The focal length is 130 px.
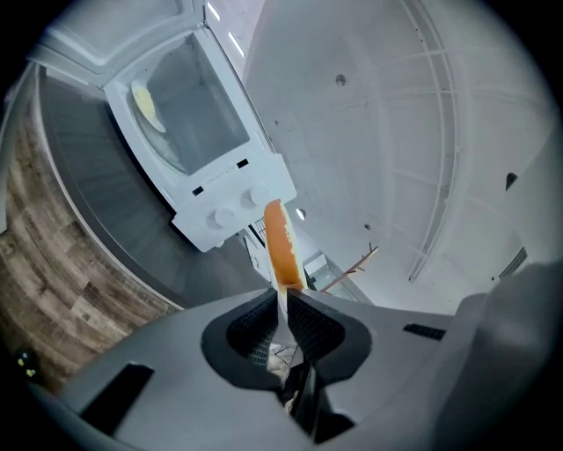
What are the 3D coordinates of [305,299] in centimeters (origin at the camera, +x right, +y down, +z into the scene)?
(1.7, 5.3, 8.5)

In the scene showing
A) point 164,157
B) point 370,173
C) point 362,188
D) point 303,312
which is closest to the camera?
point 303,312

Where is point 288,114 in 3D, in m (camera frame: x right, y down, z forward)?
(0.246, -3.350, 3.323)

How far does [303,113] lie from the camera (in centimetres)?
293.6

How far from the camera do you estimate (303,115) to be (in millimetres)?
3018

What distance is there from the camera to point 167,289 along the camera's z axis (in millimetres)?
141

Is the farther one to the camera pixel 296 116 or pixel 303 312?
pixel 296 116

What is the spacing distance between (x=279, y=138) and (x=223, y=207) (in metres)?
5.376

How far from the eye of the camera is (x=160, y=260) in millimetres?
156

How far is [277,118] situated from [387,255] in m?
5.635

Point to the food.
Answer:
(280,240)

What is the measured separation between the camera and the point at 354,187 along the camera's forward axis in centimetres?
320.4

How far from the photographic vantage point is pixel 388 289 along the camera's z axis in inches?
112.26

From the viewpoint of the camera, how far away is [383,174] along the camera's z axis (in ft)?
7.629

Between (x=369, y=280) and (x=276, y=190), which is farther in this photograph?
(x=369, y=280)

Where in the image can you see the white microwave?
(203, 142)

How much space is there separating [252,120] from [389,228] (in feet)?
12.678

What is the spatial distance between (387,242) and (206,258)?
13.723ft

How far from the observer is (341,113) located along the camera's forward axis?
2.206 meters
